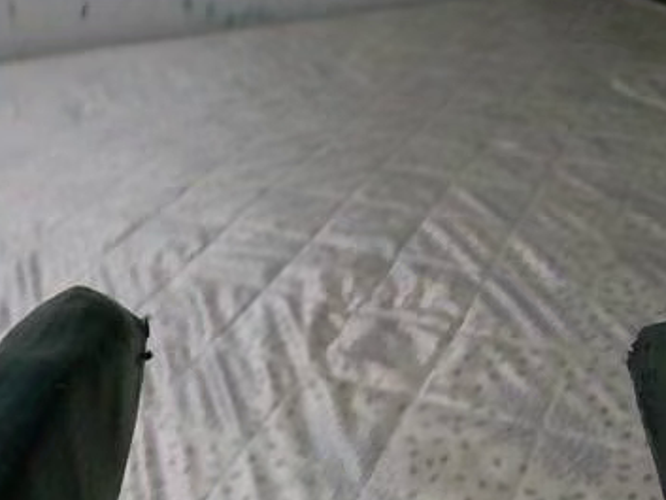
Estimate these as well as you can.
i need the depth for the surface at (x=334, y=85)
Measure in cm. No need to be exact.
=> 120
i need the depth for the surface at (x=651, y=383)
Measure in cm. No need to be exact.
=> 10
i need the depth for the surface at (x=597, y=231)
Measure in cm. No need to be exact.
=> 81
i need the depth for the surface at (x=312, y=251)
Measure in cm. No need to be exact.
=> 79
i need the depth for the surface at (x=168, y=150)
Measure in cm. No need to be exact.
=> 102
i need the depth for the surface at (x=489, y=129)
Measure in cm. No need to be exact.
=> 104
